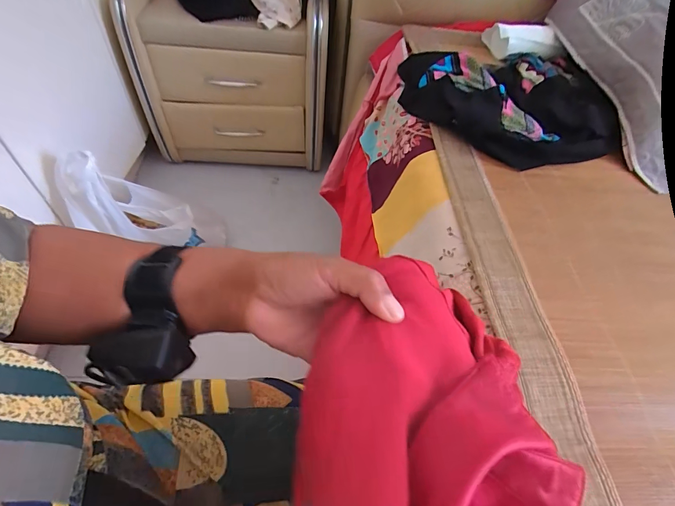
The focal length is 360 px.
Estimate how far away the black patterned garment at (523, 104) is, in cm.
56.8
